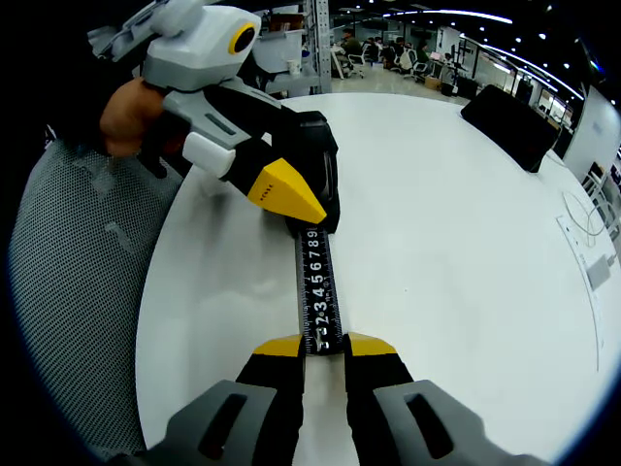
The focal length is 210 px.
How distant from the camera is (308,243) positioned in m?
0.155

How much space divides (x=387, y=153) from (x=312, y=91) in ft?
2.829

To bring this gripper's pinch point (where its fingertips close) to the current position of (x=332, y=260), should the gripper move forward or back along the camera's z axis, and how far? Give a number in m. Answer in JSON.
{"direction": "forward", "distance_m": 0.032}

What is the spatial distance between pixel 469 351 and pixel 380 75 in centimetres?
500.6

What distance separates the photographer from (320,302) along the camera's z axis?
0.127 m

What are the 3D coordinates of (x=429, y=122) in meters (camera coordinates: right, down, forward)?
(0.210, -0.220, 0.304)

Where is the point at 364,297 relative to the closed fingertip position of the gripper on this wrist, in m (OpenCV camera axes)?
(0.028, -0.021, 0.013)

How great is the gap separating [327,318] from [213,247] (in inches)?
4.81

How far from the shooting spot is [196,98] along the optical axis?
9.9cm

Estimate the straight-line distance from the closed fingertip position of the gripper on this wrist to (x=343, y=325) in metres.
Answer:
0.013

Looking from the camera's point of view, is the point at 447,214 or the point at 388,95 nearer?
the point at 447,214

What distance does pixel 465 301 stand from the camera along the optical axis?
0.126m

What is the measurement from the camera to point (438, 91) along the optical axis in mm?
2816

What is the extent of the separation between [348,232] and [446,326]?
0.110 metres

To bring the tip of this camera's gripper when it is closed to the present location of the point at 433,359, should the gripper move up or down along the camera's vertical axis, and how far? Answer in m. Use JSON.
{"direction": "down", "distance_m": 0.020}

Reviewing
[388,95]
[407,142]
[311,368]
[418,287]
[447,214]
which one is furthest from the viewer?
[388,95]

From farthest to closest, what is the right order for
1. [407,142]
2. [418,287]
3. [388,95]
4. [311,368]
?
[388,95], [407,142], [418,287], [311,368]

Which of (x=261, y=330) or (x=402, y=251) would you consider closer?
(x=261, y=330)

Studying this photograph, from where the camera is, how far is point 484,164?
0.229m

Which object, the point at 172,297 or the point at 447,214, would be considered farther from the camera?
the point at 447,214

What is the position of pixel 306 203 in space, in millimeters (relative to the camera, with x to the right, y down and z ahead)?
(-8, -22, 125)

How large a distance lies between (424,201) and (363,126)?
0.575ft

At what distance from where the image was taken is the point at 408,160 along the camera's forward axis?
0.229m

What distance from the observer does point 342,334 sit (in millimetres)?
115

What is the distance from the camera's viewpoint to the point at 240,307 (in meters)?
0.140

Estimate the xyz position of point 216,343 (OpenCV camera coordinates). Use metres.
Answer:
(-0.074, 0.076, 0.124)

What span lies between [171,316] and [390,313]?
0.177 meters
